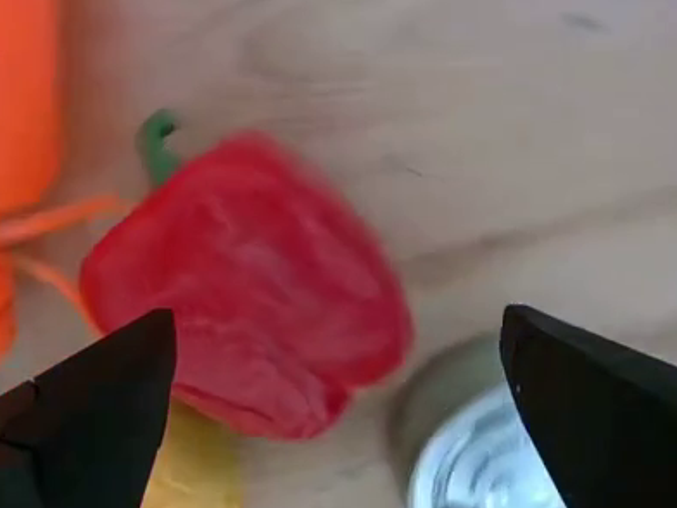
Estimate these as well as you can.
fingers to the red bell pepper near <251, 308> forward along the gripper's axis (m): 0.03
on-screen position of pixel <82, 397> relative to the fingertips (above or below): below
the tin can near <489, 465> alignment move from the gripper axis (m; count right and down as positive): 0.05, 0.07
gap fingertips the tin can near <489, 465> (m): 0.10
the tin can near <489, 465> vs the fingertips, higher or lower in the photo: lower
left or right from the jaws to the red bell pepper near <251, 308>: left
